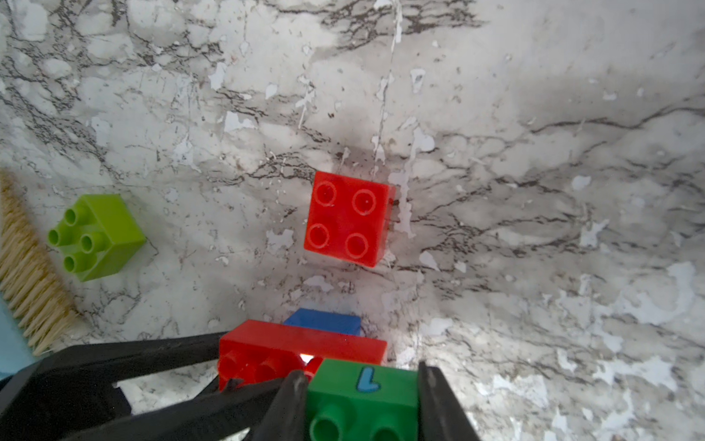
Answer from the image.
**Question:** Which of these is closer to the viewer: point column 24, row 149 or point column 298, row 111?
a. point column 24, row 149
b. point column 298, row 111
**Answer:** b.

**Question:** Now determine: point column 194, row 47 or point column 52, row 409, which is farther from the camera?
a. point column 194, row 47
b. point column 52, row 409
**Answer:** a.

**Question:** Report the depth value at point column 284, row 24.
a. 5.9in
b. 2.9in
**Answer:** a.

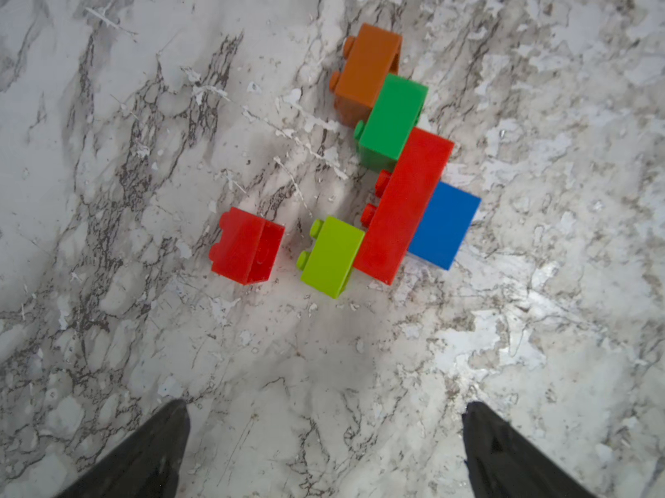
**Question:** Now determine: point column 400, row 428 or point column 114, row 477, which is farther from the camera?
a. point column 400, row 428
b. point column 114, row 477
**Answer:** a.

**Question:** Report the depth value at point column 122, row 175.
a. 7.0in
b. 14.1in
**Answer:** a.

